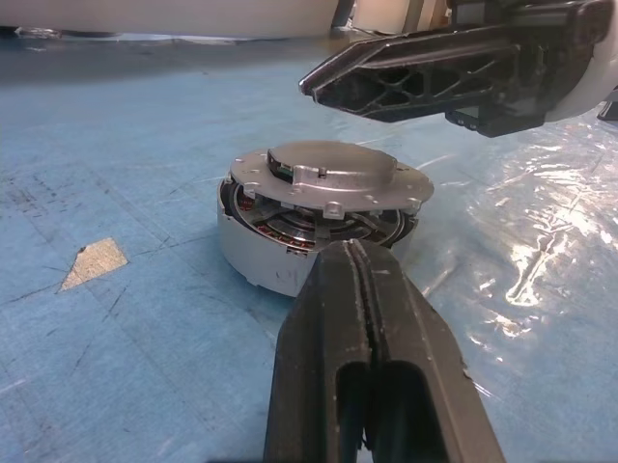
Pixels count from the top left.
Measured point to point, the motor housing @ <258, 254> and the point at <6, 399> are 0.09 metres apart.
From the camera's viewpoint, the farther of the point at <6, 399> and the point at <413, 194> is the point at <413, 194>.
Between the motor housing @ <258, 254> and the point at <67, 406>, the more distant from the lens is the motor housing @ <258, 254>.
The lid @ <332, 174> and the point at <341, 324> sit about 0.09 metres from each other.
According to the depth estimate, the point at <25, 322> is 0.14 metres from the camera.
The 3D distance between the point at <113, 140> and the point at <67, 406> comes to 0.22 metres.
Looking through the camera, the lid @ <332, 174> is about 0.14 metres away.
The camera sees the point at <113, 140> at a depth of 0.28 metres.
